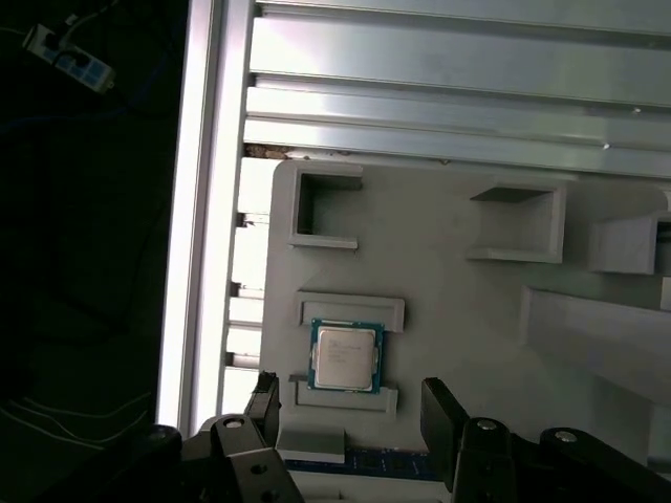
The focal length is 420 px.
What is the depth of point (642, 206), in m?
0.227
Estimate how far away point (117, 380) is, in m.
1.091
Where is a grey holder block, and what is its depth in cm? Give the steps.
Pixel: (327, 306)
Edges: (297, 307), (404, 316)
Apparent size = sqrt((404 - 297)^2 + (316 - 307)^2) = 107 px
Physical size ≈ 5.6 cm
Distance from the camera = focal length * physical size / apparent size = 420 * 5.6 / 107 = 22.0 cm
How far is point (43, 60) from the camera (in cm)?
107.4
